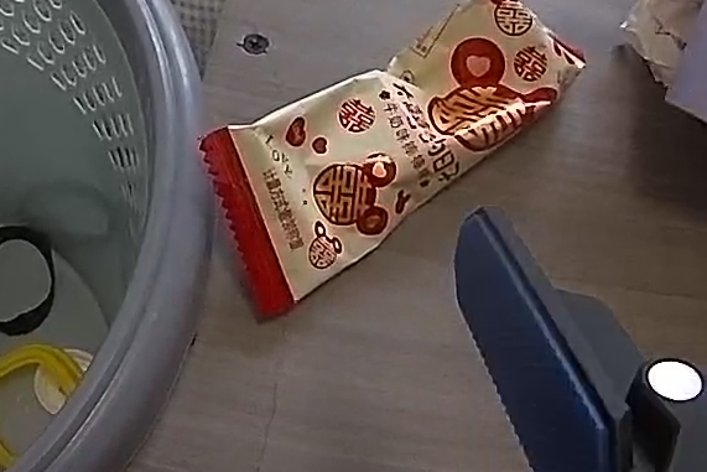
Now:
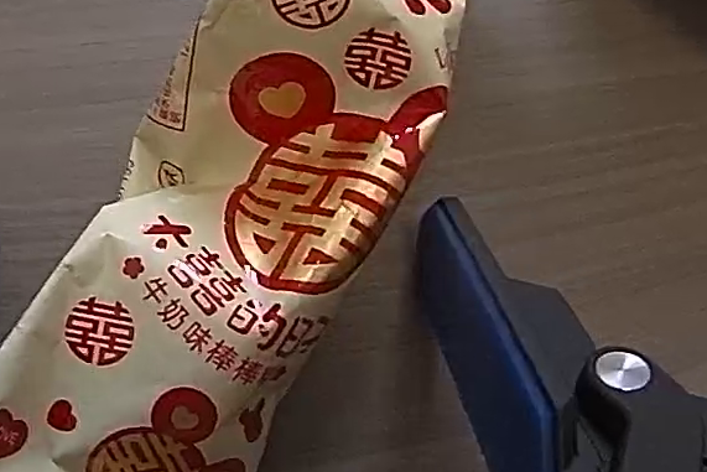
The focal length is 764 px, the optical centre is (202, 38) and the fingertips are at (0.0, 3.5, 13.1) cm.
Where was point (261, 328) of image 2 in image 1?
[432, 146]
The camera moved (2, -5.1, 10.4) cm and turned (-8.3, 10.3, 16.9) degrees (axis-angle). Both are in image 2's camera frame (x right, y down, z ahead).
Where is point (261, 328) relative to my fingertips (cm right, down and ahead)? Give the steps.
Match in image 1: (432, 146)
Lens distortion: large, but it has little effect on this depth
Without the rotation = (432, 146) rotated by (8.3, -10.3, -16.9) degrees = (294, -15)
Parallax in y = -15 - 328 = -343 px
Pixels from centre = -15 - 38 = -53 px
Depth = (focal length · move down - pixels from centre · move ahead) / parallax = (764 · (-5.1) - (-53) · 10.4) / (-343) = (-3896.4 - (-551.2)) / (-343) = -3345.2 / (-343) = 9.8 cm
Right of the camera ≈ 0.8 cm
Down from the camera ≈ 3.9 cm
From the fingertips = (right, down, depth) - fingertips = (0.8, 3.9, 9.8) - (0.0, 3.5, 13.1) = (0.8, 0.4, -3.3) cm
Between the fingers? maybe
